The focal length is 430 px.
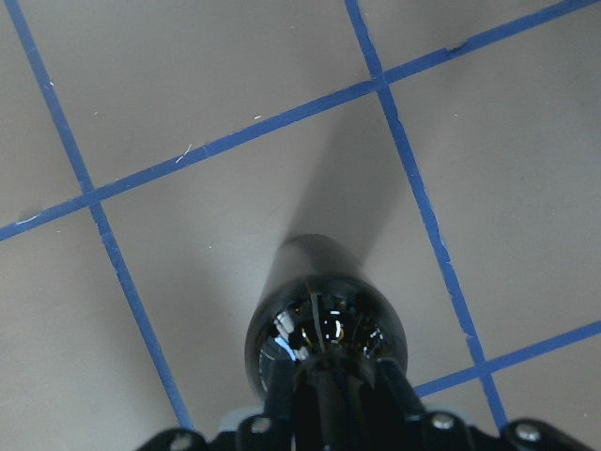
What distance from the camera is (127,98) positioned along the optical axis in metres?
0.334

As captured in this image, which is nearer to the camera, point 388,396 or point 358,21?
point 388,396

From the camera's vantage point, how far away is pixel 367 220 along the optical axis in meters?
0.337

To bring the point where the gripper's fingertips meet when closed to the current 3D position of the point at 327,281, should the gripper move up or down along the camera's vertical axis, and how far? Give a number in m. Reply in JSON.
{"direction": "up", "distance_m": 0.034}

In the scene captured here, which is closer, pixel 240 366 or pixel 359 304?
pixel 359 304

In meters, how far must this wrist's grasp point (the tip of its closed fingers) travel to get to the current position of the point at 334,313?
0.030

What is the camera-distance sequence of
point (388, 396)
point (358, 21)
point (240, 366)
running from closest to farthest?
point (388, 396) → point (358, 21) → point (240, 366)

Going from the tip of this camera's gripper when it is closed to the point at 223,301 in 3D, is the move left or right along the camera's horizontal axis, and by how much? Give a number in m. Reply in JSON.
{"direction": "left", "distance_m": 0.077}

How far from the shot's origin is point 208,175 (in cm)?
33.7

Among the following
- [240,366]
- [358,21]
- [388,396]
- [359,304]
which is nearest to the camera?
[388,396]

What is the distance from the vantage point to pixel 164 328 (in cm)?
34.9

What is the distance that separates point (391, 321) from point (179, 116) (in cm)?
23.2

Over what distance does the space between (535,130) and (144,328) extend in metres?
0.342

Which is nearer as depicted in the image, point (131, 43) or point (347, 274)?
point (347, 274)

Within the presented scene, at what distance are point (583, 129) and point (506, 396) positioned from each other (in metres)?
0.217

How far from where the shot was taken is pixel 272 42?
1.075 feet

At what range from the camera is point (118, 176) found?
33.9 centimetres

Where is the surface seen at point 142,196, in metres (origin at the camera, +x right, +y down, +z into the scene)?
(-0.129, -0.020, 0.340)

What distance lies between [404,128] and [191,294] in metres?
0.211

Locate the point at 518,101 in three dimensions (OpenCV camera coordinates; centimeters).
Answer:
(16.0, -9.2, 32.6)

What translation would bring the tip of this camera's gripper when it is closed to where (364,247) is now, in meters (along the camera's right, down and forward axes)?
(0.035, -0.041, 0.179)

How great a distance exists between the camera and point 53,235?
34.5cm

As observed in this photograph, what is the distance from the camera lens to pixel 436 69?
1.069ft

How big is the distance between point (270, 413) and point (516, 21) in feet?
1.086

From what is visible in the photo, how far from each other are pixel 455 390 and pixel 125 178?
311 mm

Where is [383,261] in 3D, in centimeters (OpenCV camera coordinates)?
(6.1, 3.1, 34.0)

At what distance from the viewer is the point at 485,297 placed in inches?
13.38
